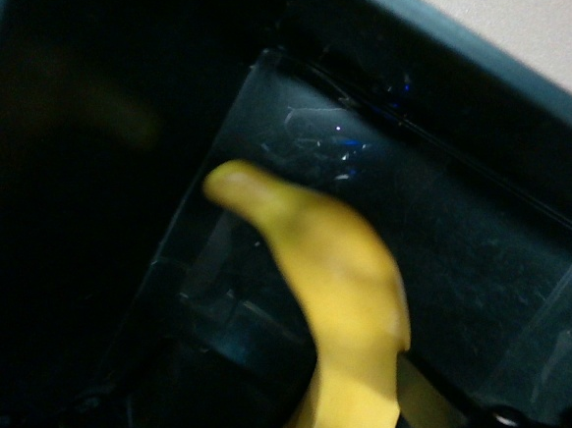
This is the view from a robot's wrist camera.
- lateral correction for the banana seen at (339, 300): right
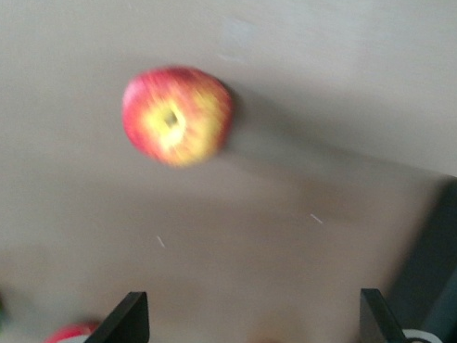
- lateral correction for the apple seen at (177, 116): left
